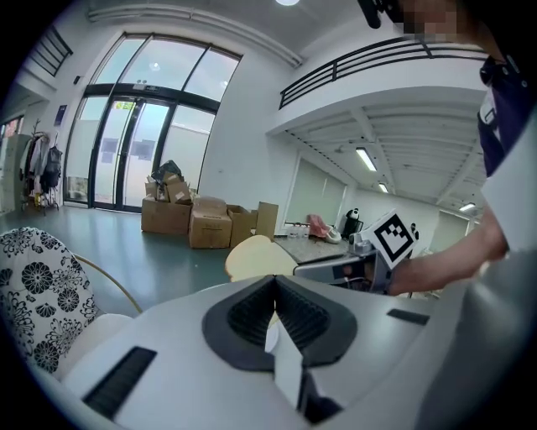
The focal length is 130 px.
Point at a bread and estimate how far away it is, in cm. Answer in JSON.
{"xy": [253, 258], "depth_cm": 20.9}
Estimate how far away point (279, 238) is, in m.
3.624
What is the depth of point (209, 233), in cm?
165.9
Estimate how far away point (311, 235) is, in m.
4.462
